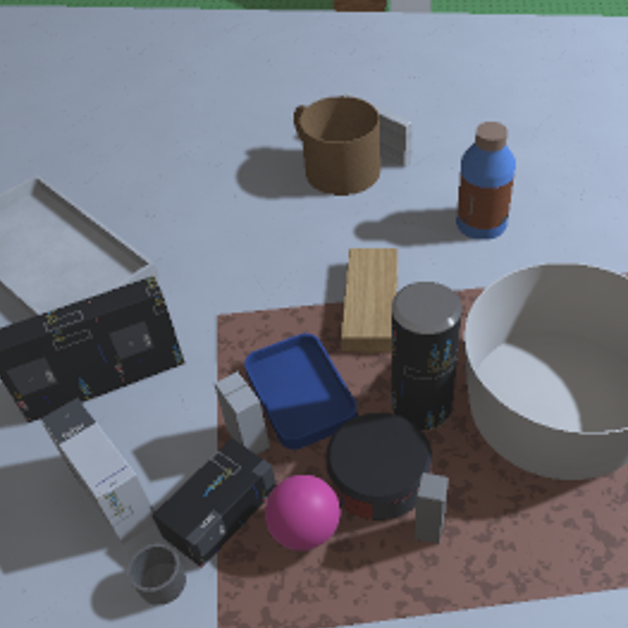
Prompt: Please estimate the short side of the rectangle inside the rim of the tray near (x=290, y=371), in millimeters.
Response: about 67 mm

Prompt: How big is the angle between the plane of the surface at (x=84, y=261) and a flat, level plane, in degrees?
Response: about 0°

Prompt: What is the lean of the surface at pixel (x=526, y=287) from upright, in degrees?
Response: about 6°

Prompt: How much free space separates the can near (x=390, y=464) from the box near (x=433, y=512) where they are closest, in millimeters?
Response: about 7 mm

